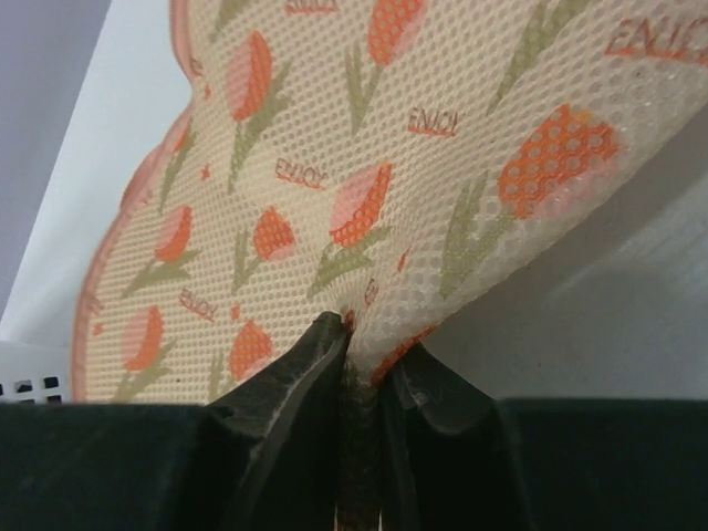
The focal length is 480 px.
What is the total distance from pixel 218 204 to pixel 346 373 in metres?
0.103

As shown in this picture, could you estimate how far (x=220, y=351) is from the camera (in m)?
0.181

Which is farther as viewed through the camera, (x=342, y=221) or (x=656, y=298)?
(x=342, y=221)

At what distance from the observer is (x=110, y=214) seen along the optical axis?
292 mm

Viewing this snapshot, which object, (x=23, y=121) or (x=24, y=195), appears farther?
(x=24, y=195)

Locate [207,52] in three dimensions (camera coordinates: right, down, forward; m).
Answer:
(-0.054, -0.079, 0.179)

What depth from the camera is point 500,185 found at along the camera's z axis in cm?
10.4

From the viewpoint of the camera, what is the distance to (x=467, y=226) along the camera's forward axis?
0.103 metres

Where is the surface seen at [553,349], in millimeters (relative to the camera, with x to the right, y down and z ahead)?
(54, 23, 127)

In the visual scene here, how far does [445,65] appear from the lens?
12.4cm

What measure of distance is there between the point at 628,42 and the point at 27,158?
0.401 meters

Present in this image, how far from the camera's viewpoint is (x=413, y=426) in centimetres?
7.3

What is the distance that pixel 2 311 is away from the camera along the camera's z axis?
43.5 centimetres

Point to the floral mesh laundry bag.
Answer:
(346, 166)

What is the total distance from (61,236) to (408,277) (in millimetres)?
324

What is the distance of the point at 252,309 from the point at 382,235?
2.36 inches

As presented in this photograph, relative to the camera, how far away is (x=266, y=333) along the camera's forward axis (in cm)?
16.6

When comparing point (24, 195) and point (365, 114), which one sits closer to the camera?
point (365, 114)
